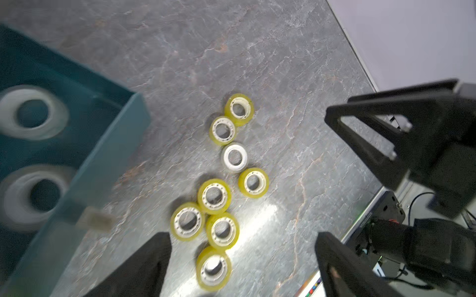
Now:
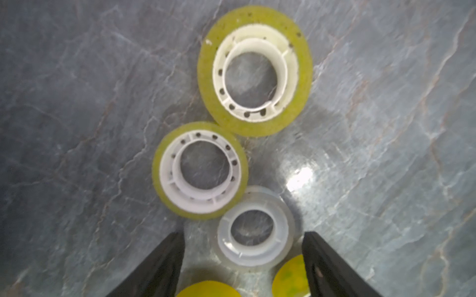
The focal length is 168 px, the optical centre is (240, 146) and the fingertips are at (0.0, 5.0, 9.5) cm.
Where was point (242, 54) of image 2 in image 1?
[236, 103]
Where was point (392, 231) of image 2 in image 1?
[282, 170]
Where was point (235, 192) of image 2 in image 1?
[231, 140]
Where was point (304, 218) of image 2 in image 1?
[252, 158]
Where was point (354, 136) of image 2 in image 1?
[267, 133]
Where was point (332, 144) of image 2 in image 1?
[260, 134]
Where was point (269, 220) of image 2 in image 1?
[241, 156]
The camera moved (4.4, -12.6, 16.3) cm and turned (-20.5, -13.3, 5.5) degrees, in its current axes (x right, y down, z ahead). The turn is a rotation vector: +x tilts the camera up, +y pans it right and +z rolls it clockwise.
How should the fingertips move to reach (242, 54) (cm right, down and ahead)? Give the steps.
Same point in image 1: (236, 103)
Lens distortion: small
Without the rotation = (236, 103) rotated by (20.5, 13.3, -5.5) degrees = (270, 26)
Parallax in x = 270 - 242 = 28 px
Pixels from centre = 270 - 240 = 30 px
Depth = (focal length * move right - pixels from centre * move ahead) / parallax = (168 * 4.4 - 30 * 16.3) / 28 = (739.2 - 489) / 28 = 250.2 / 28 = 8.9 cm
Right of the camera: about 0.1 cm
Down from the camera: about -4.6 cm
Offset = (right, down, depth) - fingertips = (0.1, -4.6, 8.9) - (0.0, 5.0, 9.5) = (0.1, -9.6, -0.6) cm
Between the fingers? no
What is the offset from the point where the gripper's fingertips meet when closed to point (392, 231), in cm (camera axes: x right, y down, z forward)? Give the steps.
Same point in image 1: (282, 170)
Lens distortion: small
Without the rotation = (282, 170) rotated by (20.5, 13.3, -5.5) degrees = (328, 102)
Parallax in y = 102 - 231 = -129 px
Pixels from centre = 102 - 146 = -44 px
Depth = (focal length * move down - pixels from centre * move ahead) / parallax = (168 * (-12.6) - (-44) * 16.3) / (-129) = (-2116.8 - (-717.2)) / (-129) = -1399.6 / (-129) = 10.8 cm
Right of the camera: about 9.9 cm
Down from the camera: about 5.2 cm
Offset = (right, down, depth) - fingertips = (9.9, 5.2, 10.8) - (0.0, 5.0, 9.5) = (9.9, 0.2, 1.3) cm
Between the fingers? no
